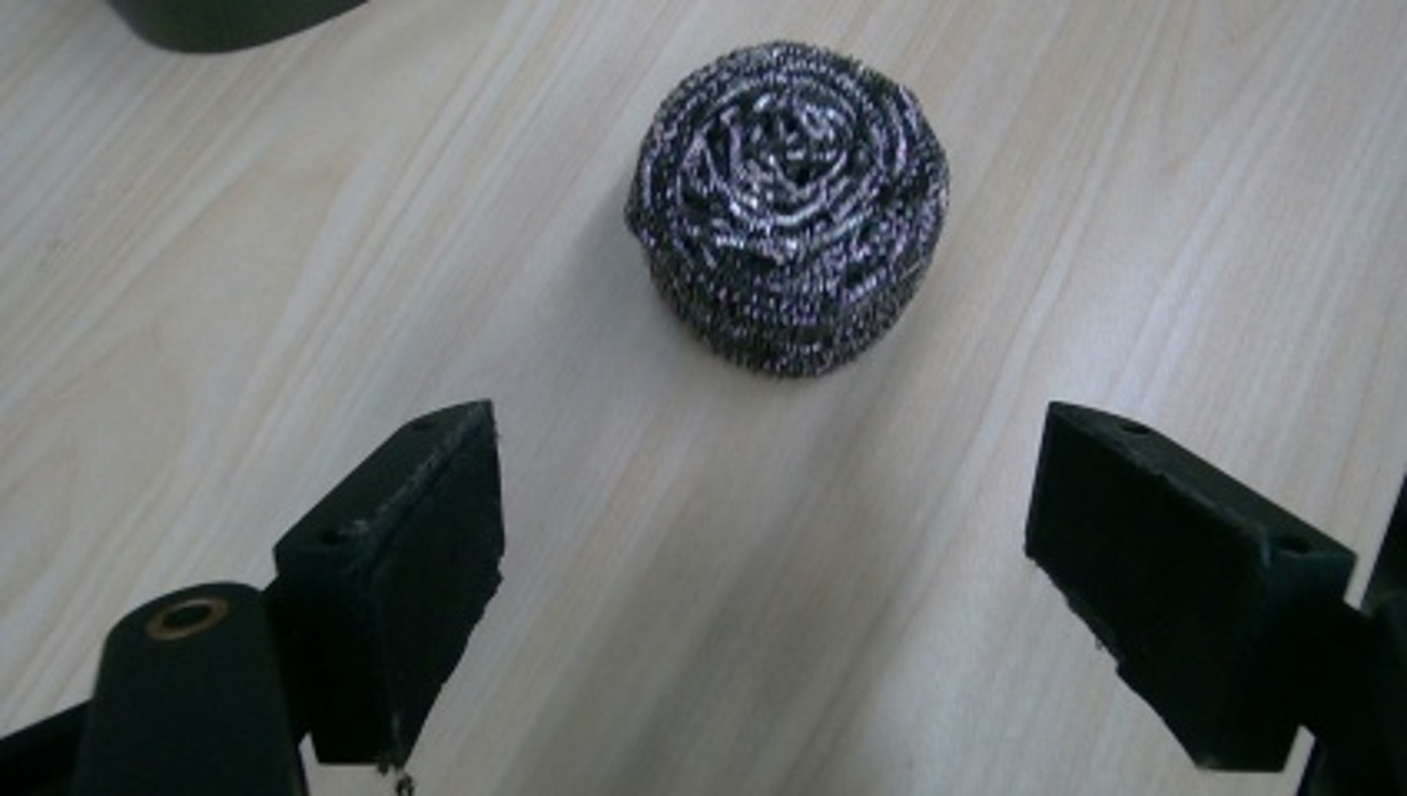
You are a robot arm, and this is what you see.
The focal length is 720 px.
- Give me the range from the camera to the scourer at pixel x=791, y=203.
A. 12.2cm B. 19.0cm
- A.
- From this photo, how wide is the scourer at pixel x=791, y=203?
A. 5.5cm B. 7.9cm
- A.
